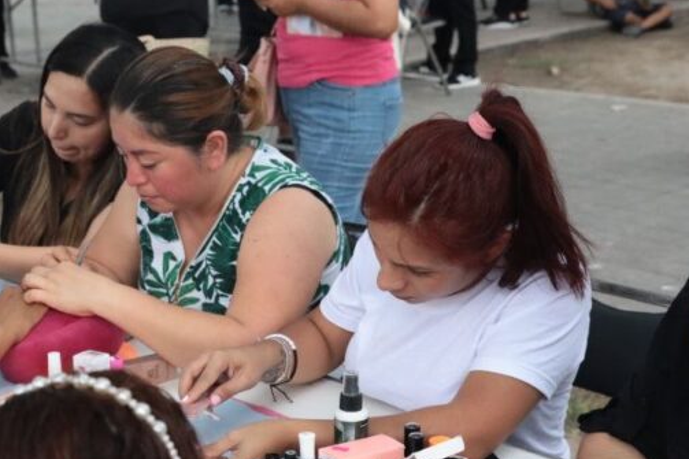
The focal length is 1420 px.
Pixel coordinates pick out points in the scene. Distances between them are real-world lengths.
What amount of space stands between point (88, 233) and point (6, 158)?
46cm

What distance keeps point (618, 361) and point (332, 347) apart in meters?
0.56

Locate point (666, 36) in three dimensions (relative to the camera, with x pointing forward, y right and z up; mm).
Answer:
(10189, 2302, 1379)

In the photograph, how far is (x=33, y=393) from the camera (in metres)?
1.26

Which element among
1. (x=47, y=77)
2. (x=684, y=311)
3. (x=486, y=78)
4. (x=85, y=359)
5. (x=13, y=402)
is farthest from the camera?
(x=486, y=78)

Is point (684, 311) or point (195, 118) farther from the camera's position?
point (195, 118)

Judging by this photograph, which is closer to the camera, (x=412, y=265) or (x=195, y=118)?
(x=412, y=265)

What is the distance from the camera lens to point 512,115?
7.89 ft

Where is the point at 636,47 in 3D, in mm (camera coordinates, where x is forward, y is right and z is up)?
(9911, 2030, 1266)

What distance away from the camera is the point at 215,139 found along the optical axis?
292 centimetres

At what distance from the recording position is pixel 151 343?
2719mm

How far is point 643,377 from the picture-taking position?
2.18 m

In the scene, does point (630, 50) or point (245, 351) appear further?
point (630, 50)

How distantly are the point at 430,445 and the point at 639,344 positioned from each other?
68 cm

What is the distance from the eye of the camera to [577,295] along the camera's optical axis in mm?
2494

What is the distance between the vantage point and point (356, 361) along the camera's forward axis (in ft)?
8.79

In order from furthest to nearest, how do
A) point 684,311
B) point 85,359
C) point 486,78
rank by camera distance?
point 486,78
point 85,359
point 684,311

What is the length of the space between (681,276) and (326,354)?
292 cm

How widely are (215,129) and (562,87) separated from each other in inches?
247

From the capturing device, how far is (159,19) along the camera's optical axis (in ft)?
20.4

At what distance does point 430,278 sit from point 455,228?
0.13 metres

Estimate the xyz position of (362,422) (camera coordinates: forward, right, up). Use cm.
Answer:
(231, 3, -32)

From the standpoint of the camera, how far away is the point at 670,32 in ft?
33.9
